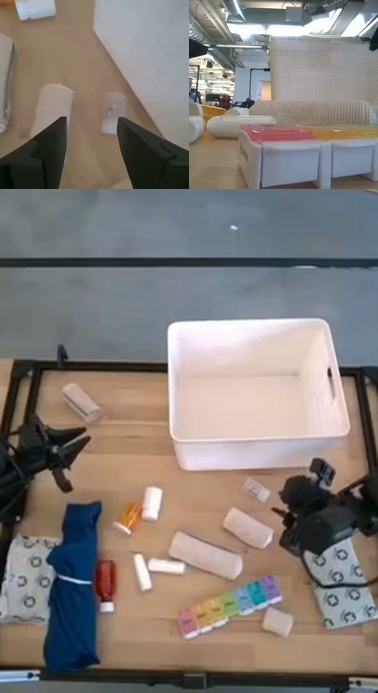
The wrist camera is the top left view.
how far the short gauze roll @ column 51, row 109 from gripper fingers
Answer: 13.5 centimetres
